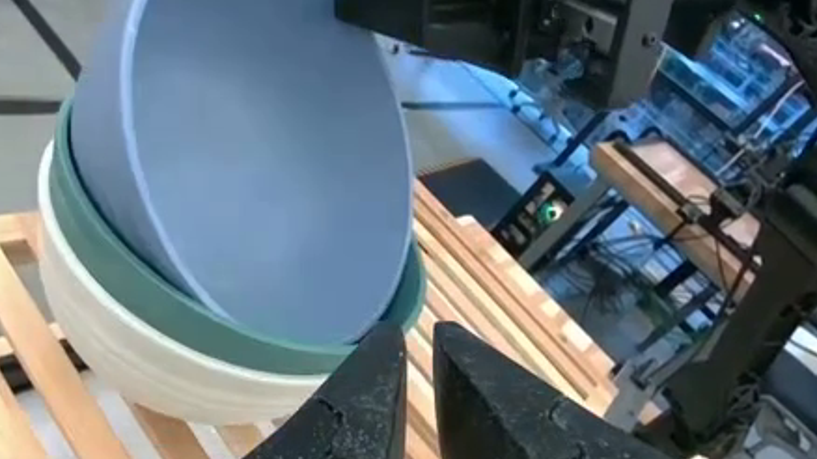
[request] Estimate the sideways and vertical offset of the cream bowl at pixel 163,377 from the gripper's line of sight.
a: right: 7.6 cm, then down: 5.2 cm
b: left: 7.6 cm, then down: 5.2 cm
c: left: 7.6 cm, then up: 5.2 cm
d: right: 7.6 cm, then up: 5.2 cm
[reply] b
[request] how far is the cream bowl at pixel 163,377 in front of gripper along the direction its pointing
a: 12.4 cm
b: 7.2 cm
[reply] b
